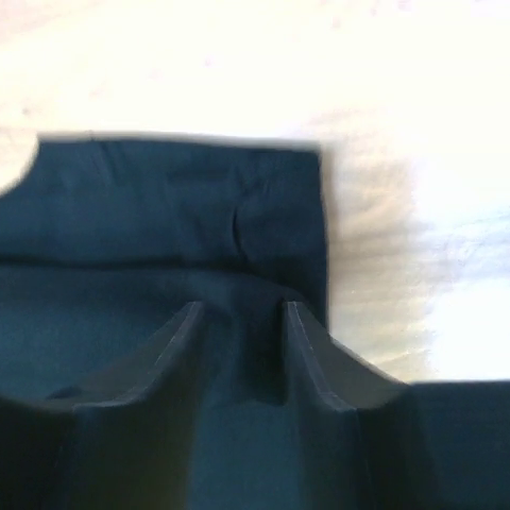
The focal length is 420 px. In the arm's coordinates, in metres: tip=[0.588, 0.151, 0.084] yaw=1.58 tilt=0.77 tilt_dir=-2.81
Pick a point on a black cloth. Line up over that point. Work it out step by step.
Black cloth: pixel (99, 266)
Where the gripper would land: (259, 299)
Offset right in the picture ≈ -0.096 m
Offset up in the picture ≈ 0.005 m
Picture right, in the arm's axes = (cos(yaw), sin(yaw)) = (cos(1.58), sin(1.58)) = (-0.009, 1.000)
Picture up, in the arm's axes = (-sin(yaw), cos(yaw)) = (-1.000, -0.009)
Move = offset right × picture right + offset up × picture up = -0.096 × (-0.009, 1.000) + 0.005 × (-1.000, -0.009) = (-0.004, -0.096) m
Goal = tip + move = (0.588, 0.151) + (-0.004, -0.096) = (0.584, 0.055) m
Distance to move = √((-0.004)² + (-0.096)²) = 0.096 m
Lined up before moving (within 0.02 m)? 0.096 ≥ 0.02, so no
